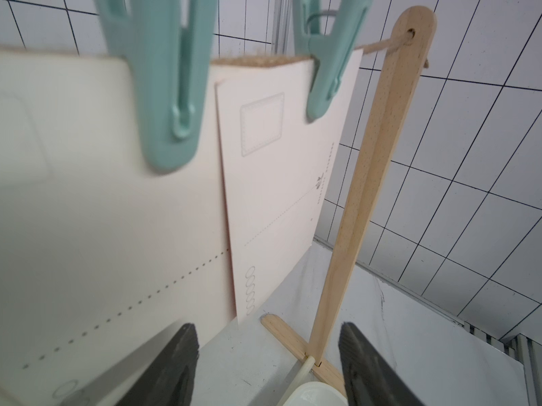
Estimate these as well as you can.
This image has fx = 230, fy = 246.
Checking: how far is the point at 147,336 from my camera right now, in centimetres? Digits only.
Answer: 9
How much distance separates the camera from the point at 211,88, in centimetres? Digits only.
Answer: 7
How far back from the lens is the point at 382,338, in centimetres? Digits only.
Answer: 45
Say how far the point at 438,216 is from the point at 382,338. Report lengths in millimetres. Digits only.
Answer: 266
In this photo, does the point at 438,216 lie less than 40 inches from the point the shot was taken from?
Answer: yes
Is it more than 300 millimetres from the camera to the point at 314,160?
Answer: no
